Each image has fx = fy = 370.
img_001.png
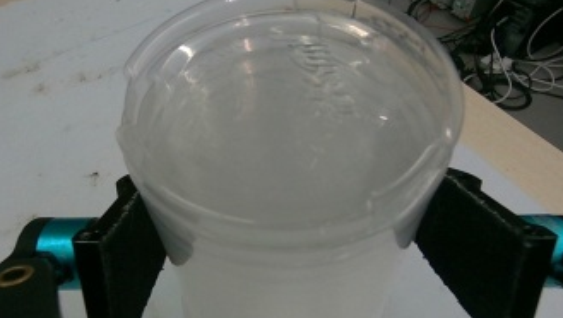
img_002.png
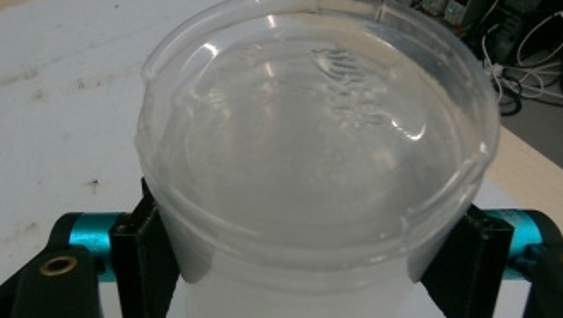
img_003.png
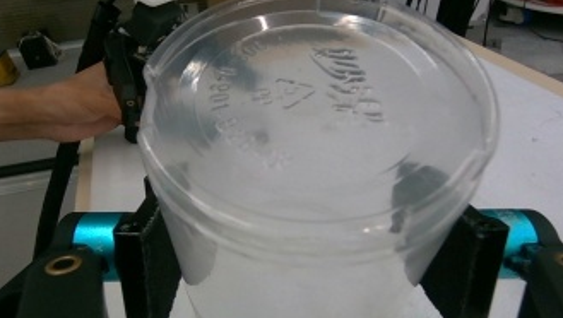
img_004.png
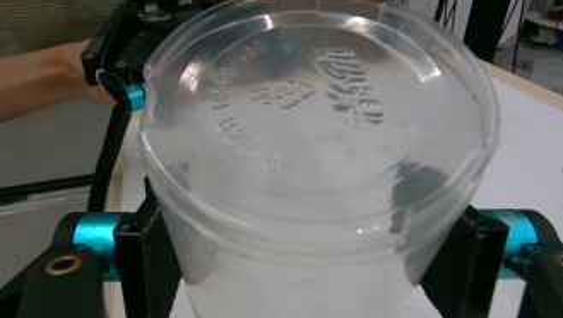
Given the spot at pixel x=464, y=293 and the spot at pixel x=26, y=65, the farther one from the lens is the spot at pixel x=26, y=65.
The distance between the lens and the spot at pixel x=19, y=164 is 1.494 meters.
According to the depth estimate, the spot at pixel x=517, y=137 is 0.405 meters from the camera.
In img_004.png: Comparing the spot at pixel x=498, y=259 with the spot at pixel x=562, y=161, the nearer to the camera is the spot at pixel x=498, y=259.
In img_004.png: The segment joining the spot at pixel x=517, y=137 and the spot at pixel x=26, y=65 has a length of 0.489 meters.
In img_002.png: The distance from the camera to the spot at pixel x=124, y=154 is 0.280 meters.
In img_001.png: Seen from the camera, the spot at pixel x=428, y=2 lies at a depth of 1.645 meters.
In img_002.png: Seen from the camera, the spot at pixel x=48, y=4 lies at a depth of 0.417 meters.
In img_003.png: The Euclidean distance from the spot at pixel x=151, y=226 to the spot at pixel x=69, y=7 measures 2.607 meters.
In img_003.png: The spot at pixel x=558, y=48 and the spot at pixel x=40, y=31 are 3.006 meters apart.
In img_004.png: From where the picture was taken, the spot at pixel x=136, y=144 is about 0.431 meters away.
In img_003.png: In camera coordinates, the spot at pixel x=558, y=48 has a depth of 2.251 meters.
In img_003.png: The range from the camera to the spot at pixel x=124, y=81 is 0.274 meters.
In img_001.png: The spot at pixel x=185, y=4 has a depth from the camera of 0.401 meters.
